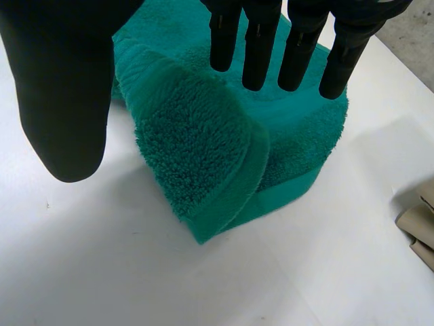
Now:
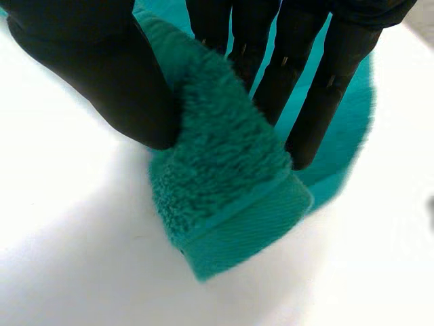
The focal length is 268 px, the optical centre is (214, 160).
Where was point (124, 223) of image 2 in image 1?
[129, 220]
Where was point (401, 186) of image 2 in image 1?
[371, 185]
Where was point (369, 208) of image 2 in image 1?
[343, 205]
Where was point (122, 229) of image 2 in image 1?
[128, 226]
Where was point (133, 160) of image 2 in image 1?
[135, 165]
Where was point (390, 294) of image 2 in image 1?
[359, 279]
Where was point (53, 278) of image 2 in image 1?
[70, 267]
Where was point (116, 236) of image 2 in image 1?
[123, 231]
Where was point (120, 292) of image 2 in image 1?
[128, 279]
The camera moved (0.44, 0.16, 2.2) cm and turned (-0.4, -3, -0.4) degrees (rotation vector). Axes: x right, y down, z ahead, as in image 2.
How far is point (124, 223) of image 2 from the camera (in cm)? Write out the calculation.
Same point in image 1: (129, 220)
Lens distortion: small
With the camera's turn undone = (129, 220) rotated by (0.4, 3, 0.4) degrees = (144, 217)
Parallax in x = 144 − 124 = 20 px
Pixels from centre = 144 − 214 = -70 px
Depth = (focal length × move right − pixels from centre × move ahead) / parallax = (268 × 0.44 − (-70) × 2.2) / 20 = (117.92 − (-154)) / 20 = 271.92 / 20 = 13.6 cm
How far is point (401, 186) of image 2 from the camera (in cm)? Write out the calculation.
Same point in image 1: (371, 185)
Lens distortion: small
With the camera's turn undone = (371, 185) rotated by (0.4, 3, 0.4) degrees = (390, 185)
Parallax in x = 390 − 401 = -11 px
Pixels from centre = 390 − 214 = 176 px
Depth = (focal length × move right − pixels from centre × move ahead) / parallax = (268 × 0.44 − 176 × 2.2) / (-11) = (117.92 − 387.2) / (-11) = -269.28 / (-11) = 24.5 cm
